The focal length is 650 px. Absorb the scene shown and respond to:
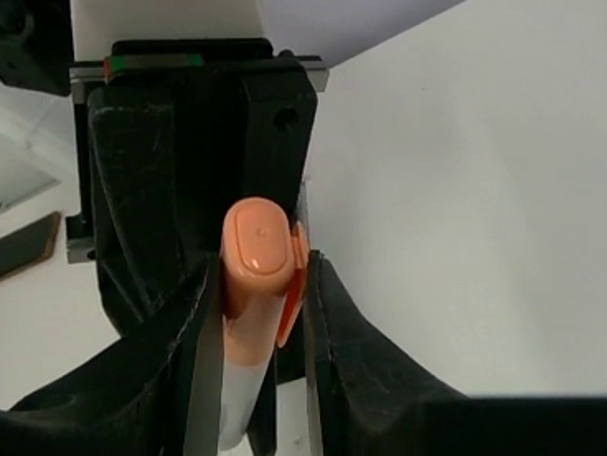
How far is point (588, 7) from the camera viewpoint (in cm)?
52.0

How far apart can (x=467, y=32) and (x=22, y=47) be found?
16.47 inches

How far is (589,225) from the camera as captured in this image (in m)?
0.425

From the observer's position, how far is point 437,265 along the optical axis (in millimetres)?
471

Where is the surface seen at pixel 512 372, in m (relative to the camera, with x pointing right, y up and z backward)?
(0.126, -0.087, -0.403)

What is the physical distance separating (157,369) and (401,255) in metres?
0.419

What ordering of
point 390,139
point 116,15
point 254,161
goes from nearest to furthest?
point 116,15 < point 254,161 < point 390,139

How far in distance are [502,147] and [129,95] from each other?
0.379 metres

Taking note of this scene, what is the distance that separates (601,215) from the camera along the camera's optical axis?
1.389 feet

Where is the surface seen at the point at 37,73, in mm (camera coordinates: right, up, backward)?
(-125, 72, -299)

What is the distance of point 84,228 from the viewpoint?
23.1cm

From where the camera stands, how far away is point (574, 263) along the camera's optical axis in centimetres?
41.7

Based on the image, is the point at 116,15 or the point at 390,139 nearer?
the point at 116,15

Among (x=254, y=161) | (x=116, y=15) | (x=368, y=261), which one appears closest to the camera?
(x=116, y=15)

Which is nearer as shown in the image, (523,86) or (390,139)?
(523,86)

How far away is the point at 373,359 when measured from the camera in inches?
3.51

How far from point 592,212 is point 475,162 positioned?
0.331ft

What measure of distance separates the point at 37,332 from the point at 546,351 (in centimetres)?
51.4

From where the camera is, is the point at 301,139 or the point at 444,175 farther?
the point at 444,175

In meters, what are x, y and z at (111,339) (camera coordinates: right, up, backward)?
(-0.181, -0.104, -0.615)

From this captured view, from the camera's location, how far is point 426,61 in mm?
591

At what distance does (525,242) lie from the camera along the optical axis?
0.443 metres

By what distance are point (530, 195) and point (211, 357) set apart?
1.345ft
